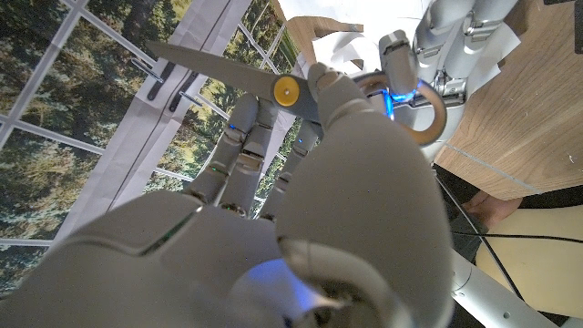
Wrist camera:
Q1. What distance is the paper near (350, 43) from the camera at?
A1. 450 millimeters

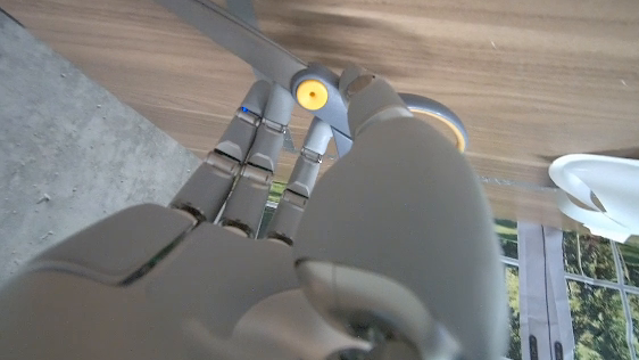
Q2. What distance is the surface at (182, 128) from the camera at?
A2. 397 millimeters

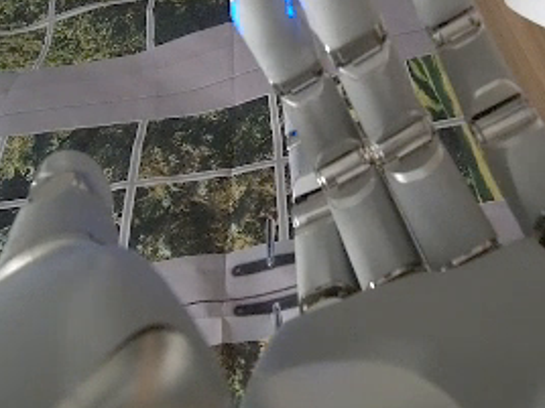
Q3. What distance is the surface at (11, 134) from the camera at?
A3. 732 millimeters

